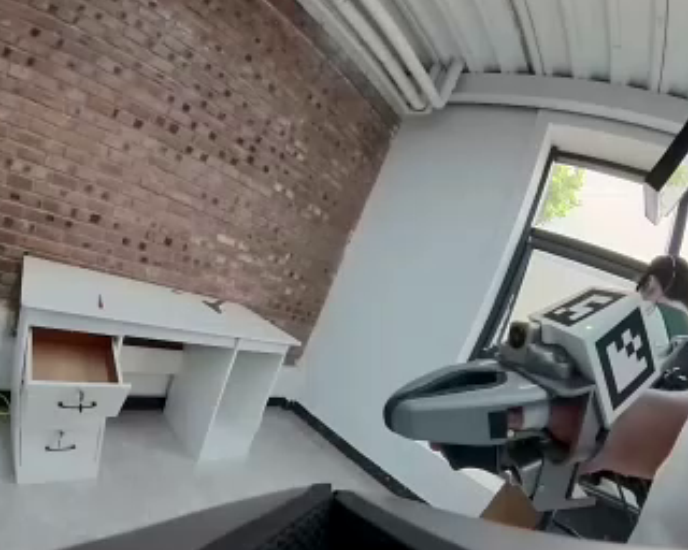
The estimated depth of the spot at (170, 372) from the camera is 165cm.
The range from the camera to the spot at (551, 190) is 233cm.
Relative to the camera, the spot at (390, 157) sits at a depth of 274cm.
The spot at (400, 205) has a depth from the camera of 256cm.
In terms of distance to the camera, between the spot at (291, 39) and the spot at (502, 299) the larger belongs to the spot at (502, 299).
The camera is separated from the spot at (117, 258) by 142cm.
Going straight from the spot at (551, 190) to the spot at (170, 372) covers 296cm.
